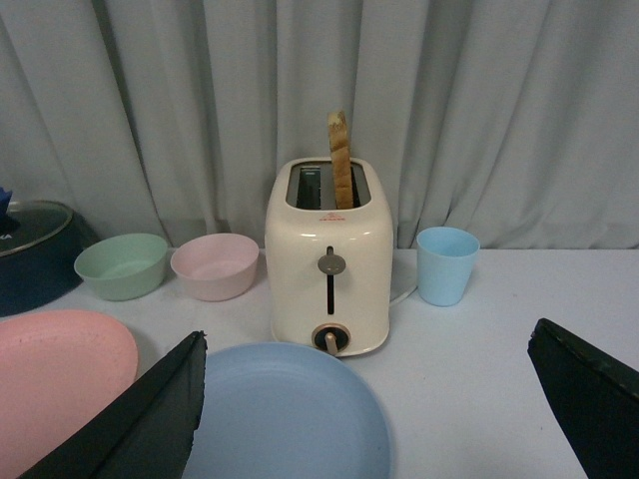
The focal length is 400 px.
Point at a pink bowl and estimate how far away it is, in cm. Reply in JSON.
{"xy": [214, 266], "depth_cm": 58.7}
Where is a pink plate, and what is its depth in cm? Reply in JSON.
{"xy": [67, 361], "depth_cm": 43.0}
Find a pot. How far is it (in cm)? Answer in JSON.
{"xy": [41, 246], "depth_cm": 49.1}
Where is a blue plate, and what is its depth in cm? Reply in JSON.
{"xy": [290, 413], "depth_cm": 37.0}
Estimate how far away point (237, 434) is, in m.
0.353
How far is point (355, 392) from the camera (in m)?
0.369
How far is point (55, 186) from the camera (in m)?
0.573
